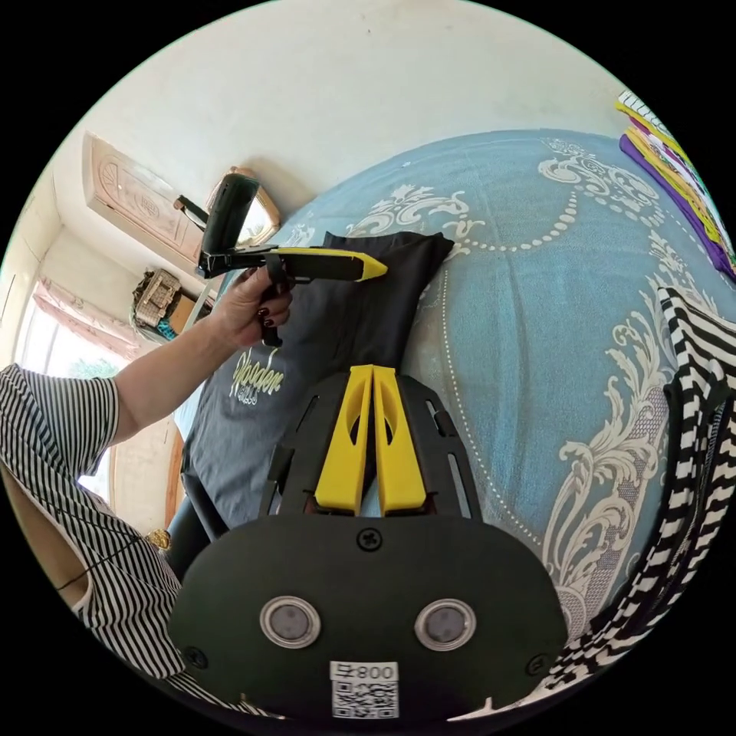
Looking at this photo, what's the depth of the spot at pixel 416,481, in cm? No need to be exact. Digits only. 6
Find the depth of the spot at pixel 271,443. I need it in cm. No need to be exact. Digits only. 27
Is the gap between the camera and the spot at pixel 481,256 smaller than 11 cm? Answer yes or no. no
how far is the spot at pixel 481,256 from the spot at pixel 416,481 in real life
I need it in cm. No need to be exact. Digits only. 25
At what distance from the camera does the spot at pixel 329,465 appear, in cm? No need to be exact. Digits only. 7
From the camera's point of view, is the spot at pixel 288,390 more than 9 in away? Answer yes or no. yes
